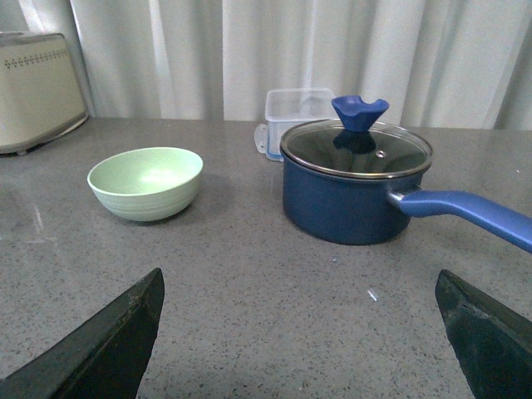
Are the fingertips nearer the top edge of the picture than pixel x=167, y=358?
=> yes
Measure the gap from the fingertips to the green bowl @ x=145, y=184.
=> ~403 millimetres
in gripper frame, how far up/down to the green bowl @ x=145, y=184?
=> down 138 millimetres
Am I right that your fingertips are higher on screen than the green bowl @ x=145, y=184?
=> no
